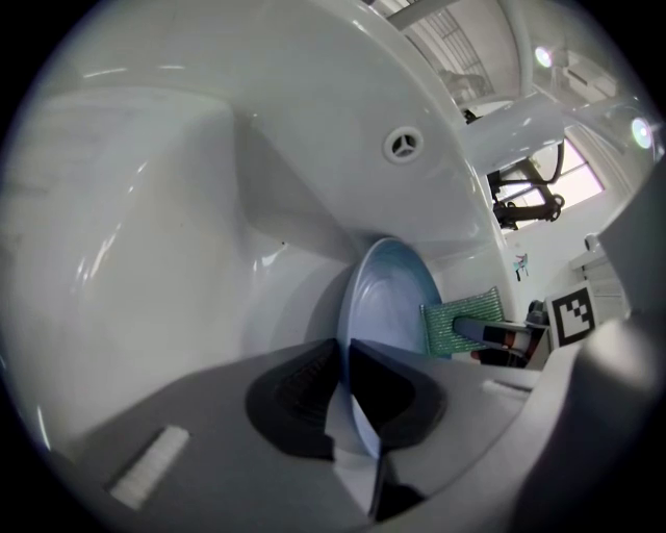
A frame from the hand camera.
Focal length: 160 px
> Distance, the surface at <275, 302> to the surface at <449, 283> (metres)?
0.304
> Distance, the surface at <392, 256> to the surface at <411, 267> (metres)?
0.044
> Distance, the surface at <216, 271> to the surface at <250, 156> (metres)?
0.066
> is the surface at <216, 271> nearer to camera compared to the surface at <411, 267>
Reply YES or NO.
YES
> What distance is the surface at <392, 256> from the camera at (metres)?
0.166
